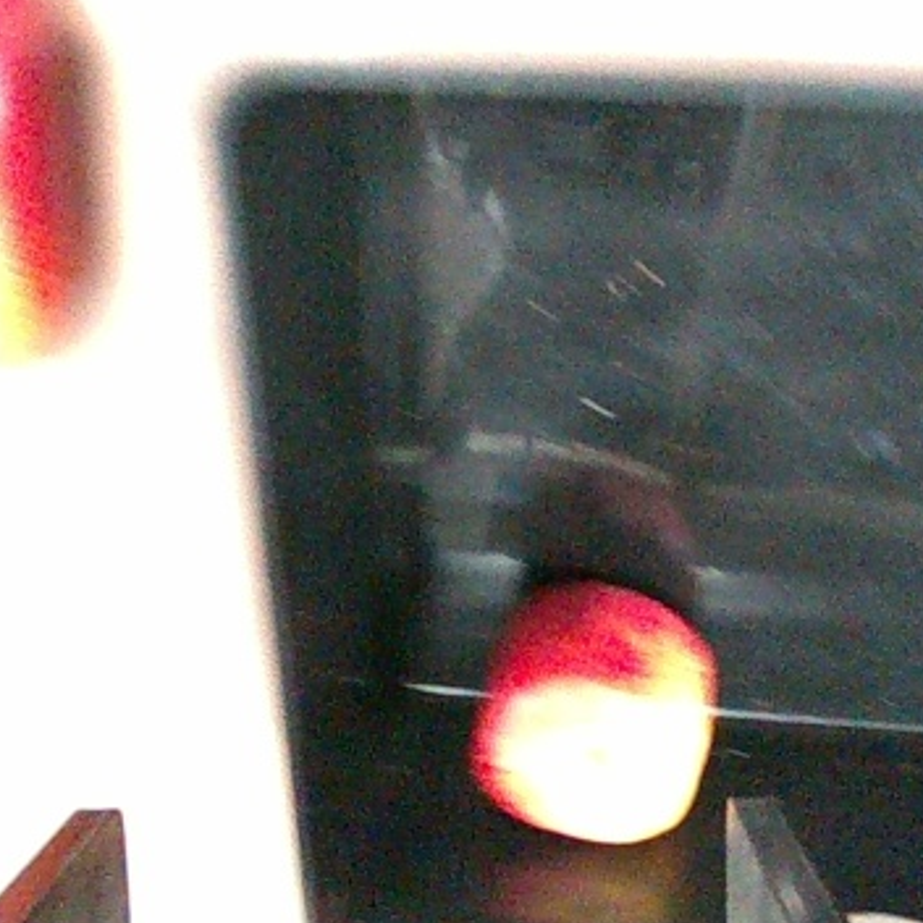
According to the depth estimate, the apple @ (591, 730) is 289 millimeters from the camera.
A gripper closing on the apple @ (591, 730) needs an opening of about 66 millimeters.
